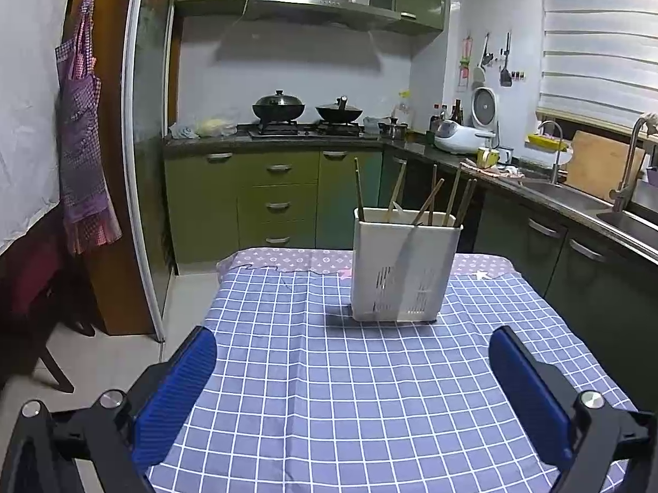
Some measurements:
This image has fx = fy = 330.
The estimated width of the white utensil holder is 13.9 centimetres.
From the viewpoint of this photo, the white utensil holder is 44.6 centimetres away.
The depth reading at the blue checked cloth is 28.6 centimetres.
